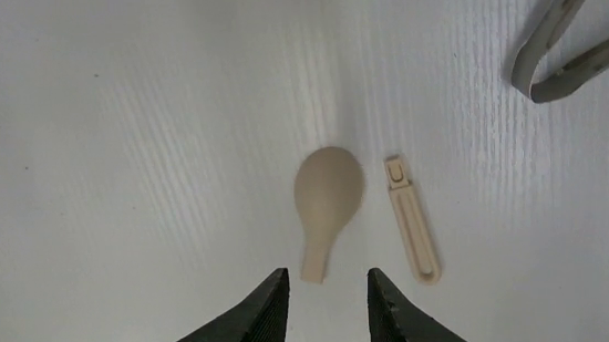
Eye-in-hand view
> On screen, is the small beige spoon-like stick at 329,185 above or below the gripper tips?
above
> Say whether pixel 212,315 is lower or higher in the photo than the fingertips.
lower
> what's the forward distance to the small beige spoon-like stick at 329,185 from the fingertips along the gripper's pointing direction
approximately 7.1 centimetres
